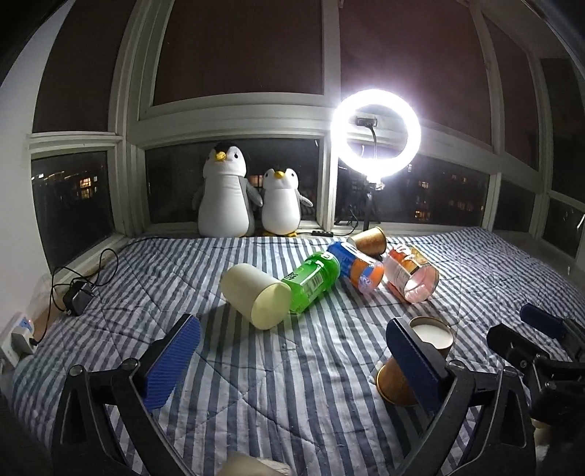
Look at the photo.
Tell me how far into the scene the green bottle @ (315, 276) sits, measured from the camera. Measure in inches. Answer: About 13.9 in from the camera.
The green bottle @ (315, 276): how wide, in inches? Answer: I'd say 2.2 in.
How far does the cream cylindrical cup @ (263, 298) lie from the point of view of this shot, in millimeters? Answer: The camera is 286 mm from the cream cylindrical cup @ (263, 298).
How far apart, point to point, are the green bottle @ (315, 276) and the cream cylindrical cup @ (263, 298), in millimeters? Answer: I get 102 mm.
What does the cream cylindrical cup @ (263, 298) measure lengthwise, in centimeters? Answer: I'd say 11.1 cm.
